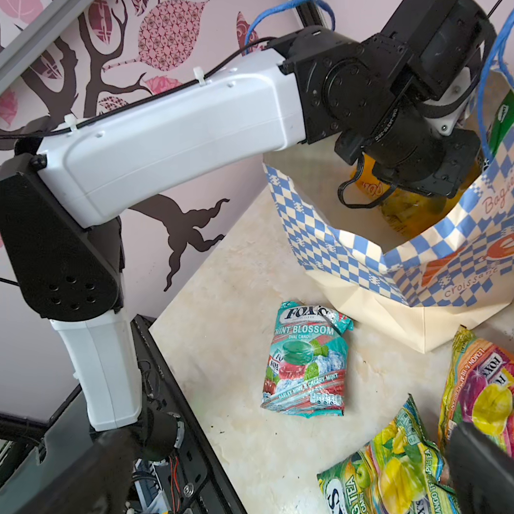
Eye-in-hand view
1. For the longest reach from an image edge to the green packet at <385, 490>, should the arm enter from the right or left edge?
Left.
2. To tap the green packet at <385, 490> on the edge farthest from the gripper, which edge should the gripper aim for, left or right as seen by the camera?
Right.
